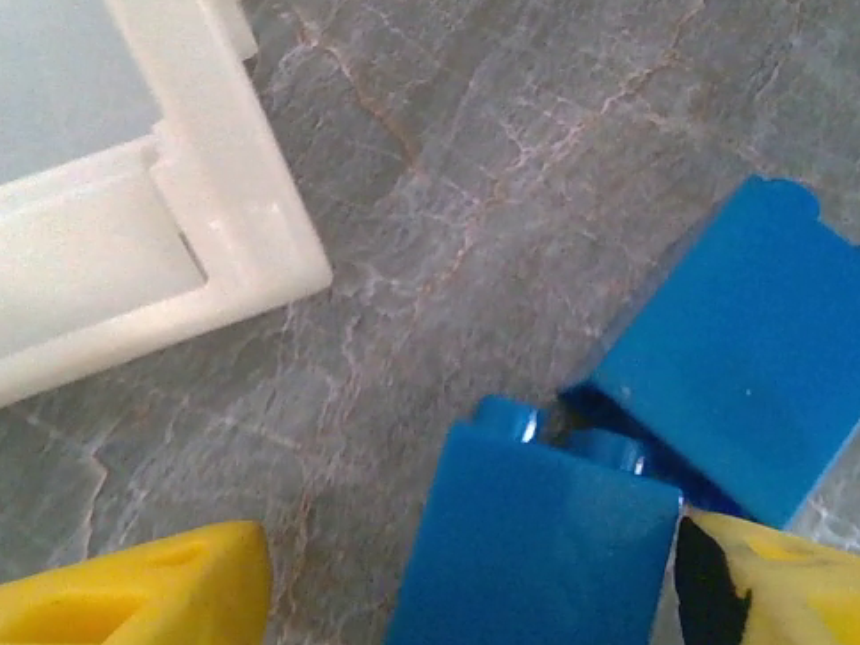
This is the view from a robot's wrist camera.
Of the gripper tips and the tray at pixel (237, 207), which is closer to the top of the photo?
The tray at pixel (237, 207) is nearer the top of the photo than the gripper tips.
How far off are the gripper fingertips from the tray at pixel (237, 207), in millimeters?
The fingertips are 54 millimeters from the tray at pixel (237, 207).
